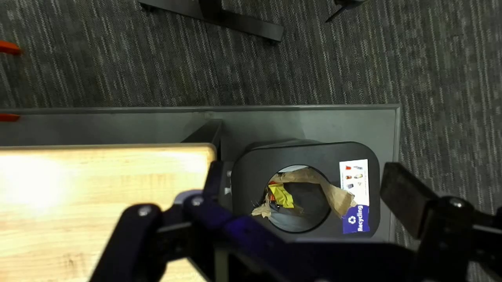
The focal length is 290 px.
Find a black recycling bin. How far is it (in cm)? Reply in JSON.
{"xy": [306, 154], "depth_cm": 78.7}
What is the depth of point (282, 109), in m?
1.282
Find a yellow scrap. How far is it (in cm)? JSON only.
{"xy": [282, 196], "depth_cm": 90.9}
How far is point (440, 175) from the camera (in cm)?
141.5
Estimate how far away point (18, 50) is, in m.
1.171
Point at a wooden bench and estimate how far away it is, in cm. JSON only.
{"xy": [79, 176], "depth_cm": 28.5}
